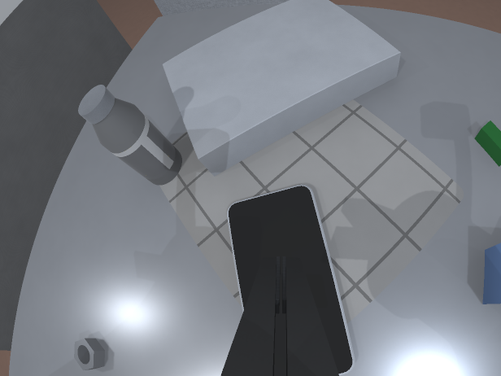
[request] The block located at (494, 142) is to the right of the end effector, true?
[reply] Yes.
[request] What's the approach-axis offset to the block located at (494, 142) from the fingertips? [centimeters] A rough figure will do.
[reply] 10
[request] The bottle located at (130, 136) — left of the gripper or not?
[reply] Yes.
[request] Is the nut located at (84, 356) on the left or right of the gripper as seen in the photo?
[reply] left
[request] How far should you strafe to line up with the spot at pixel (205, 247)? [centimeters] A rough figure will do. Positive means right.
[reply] -7
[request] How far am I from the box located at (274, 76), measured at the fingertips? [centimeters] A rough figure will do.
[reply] 19
